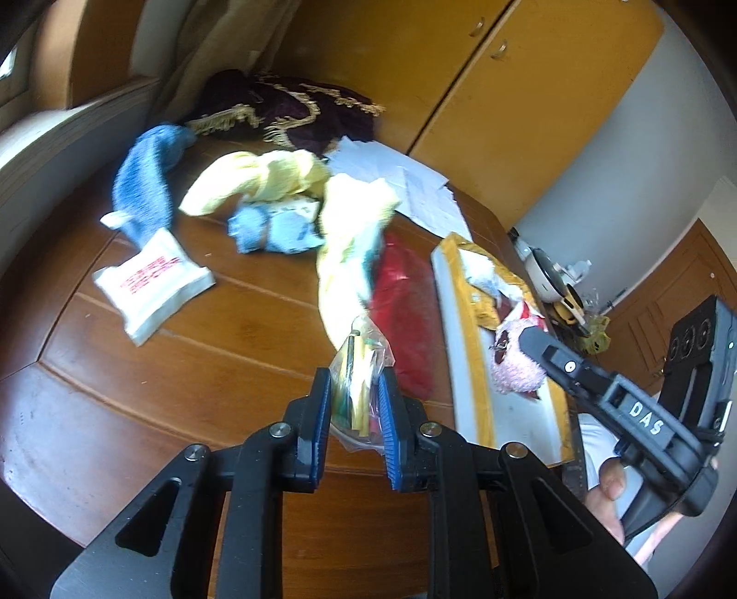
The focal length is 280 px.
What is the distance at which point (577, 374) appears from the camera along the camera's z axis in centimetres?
11.3

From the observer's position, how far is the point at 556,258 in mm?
1546

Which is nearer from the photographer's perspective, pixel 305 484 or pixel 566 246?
pixel 305 484

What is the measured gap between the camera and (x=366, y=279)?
0.234 m

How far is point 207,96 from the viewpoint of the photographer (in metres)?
0.298

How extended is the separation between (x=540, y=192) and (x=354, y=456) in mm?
885

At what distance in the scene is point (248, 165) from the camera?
21.0 centimetres

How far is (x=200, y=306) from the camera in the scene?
7.51 inches

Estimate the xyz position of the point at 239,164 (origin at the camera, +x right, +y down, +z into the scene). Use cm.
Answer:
(-9.7, -11.7, 20.7)

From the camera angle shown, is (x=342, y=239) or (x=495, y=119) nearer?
(x=342, y=239)

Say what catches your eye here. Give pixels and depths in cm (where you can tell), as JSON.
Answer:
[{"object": "crinkly clear plastic bag", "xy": [359, 369]}, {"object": "bare bench", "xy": [194, 378], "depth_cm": 16.0}, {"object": "wooden table", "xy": [138, 369], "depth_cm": 14.2}]

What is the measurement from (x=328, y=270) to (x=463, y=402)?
17.0 cm

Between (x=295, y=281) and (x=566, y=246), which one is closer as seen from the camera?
(x=295, y=281)

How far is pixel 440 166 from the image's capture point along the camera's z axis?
2.161 feet

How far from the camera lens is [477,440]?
196mm

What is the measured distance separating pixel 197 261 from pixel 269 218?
2.85 inches

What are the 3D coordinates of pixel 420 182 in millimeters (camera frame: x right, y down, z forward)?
(141, -255, 556)

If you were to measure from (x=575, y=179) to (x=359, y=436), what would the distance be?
1.811 metres
